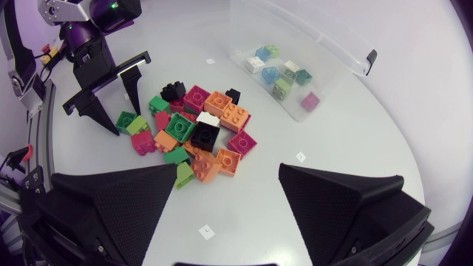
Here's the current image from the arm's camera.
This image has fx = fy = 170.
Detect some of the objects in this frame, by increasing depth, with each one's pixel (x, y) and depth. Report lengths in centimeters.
lime green toy brick: [185, 174]; 20.1 cm
orange toy brick: [205, 166]; 20.6 cm
magenta toy brick: [143, 142]; 21.3 cm
orange toy brick: [164, 142]; 21.9 cm
black toy brick: [204, 137]; 22.1 cm
lime green toy brick: [139, 125]; 22.7 cm
orange toy brick: [230, 160]; 23.1 cm
lime green toy brick: [179, 128]; 23.3 cm
orange toy brick: [234, 117]; 24.0 cm
lime green toy brick: [303, 78]; 24.1 cm
lime green toy brick: [126, 118]; 24.2 cm
orange toy brick: [216, 103]; 25.0 cm
lime green toy brick: [157, 104]; 25.0 cm
magenta toy brick: [194, 100]; 25.1 cm
magenta toy brick: [242, 143]; 25.3 cm
magenta toy brick: [311, 101]; 25.3 cm
black toy brick: [177, 91]; 25.3 cm
translucent blue toy brick: [271, 74]; 30.0 cm
lime green toy brick: [281, 89]; 30.0 cm
white toy brick: [254, 65]; 32.4 cm

